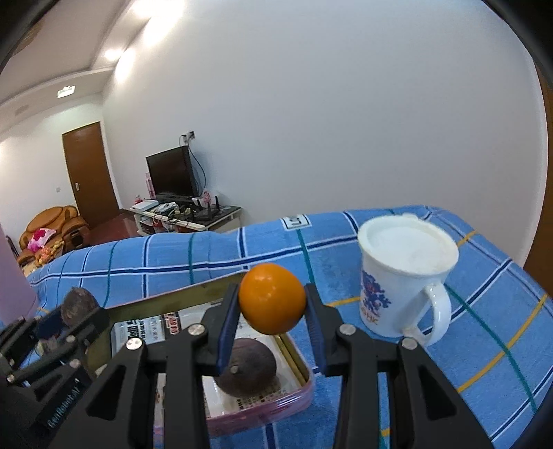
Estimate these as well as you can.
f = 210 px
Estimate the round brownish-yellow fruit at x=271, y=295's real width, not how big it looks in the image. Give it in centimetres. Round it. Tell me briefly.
Maybe 4 cm.

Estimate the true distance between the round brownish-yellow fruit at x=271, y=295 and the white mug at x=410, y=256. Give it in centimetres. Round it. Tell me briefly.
Around 12 cm, point to point.

